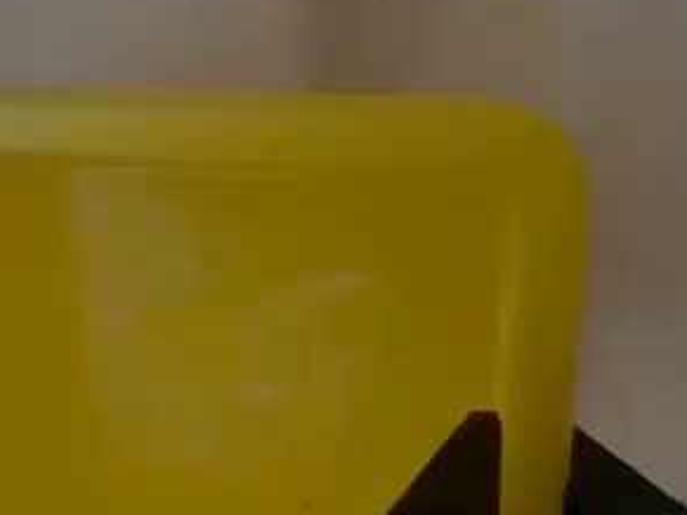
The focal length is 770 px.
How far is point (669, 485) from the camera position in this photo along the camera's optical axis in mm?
155

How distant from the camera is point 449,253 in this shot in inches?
6.09

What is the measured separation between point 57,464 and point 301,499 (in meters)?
0.057

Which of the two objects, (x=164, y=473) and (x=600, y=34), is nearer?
(x=600, y=34)

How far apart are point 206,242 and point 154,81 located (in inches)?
1.54

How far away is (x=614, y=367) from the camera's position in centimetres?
15.4

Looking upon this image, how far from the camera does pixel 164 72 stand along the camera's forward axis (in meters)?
0.177

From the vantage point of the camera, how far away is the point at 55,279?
0.575 ft

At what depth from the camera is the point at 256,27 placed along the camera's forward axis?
16.8cm

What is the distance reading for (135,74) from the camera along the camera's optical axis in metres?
0.179

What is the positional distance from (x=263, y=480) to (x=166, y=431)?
2.4cm

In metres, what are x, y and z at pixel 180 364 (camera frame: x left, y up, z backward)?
(0.035, -0.024, -0.173)

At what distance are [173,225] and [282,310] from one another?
2.8 centimetres

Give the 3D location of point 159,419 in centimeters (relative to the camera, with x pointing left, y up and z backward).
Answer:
(4.1, -3.7, -17.7)

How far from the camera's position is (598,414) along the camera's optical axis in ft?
0.517

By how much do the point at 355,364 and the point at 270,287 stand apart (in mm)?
24

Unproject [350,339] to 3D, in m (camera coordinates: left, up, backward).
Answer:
(-0.002, -0.017, -0.163)

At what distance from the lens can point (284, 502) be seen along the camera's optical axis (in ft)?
0.570

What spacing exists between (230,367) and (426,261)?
5.0cm
